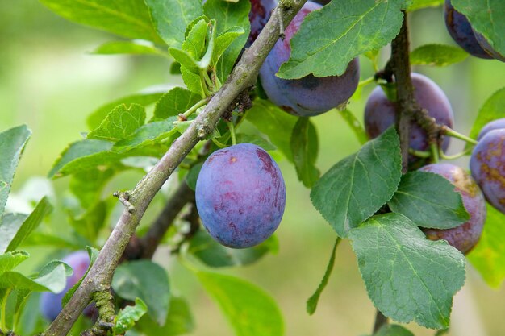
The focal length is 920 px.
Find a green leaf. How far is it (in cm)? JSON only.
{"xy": [407, 270], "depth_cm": 41.4}
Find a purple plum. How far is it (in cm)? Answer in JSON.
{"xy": [240, 196], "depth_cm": 41.3}
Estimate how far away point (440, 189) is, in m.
0.453
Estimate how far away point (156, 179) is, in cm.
38.8
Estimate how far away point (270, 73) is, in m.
0.455
